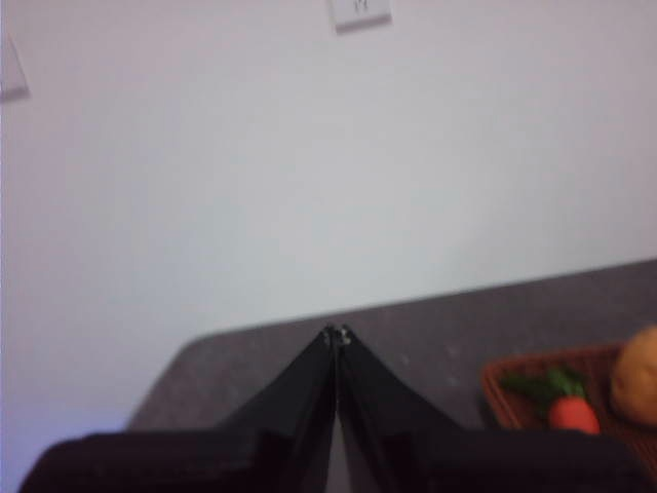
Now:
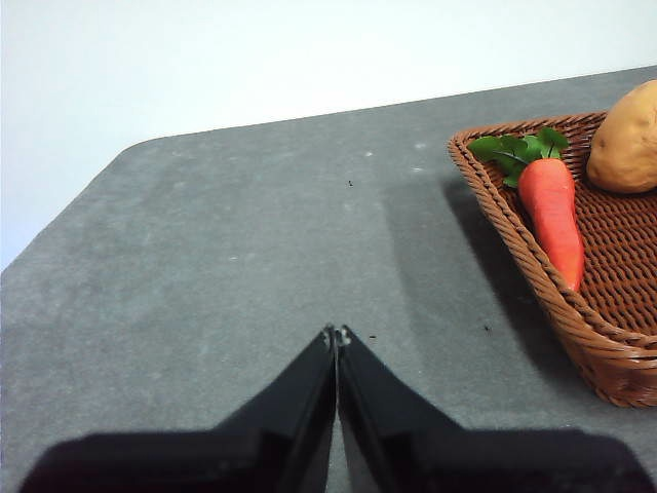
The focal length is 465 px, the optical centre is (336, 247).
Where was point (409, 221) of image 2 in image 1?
hidden
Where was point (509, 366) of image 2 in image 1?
out of view
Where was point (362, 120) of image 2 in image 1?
[397, 318]
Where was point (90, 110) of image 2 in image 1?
[157, 312]
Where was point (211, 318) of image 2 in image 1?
out of view
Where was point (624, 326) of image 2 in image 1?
out of view
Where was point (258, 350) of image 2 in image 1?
out of view
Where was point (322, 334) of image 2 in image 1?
on the gripper
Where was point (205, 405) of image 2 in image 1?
out of view
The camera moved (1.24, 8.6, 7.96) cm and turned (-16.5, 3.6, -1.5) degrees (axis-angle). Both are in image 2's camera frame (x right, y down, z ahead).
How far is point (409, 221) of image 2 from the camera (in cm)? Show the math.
Same point in image 1: hidden, so can't triangulate
Estimated depth ≈ 42.4 cm
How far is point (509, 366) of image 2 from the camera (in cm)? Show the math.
Same point in image 1: out of view, so can't triangulate
Estimated depth ≈ 26.9 cm
